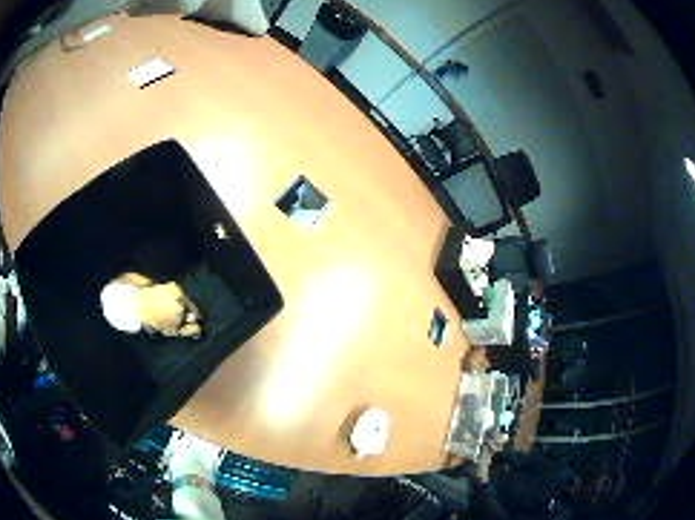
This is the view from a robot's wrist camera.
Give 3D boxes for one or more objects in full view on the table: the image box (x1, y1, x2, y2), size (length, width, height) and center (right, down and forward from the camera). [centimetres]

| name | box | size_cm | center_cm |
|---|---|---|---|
| white round object | [350, 408, 391, 457] | [13.4, 11.5, 10.1] | [6.0, 49.7, 52.4] |

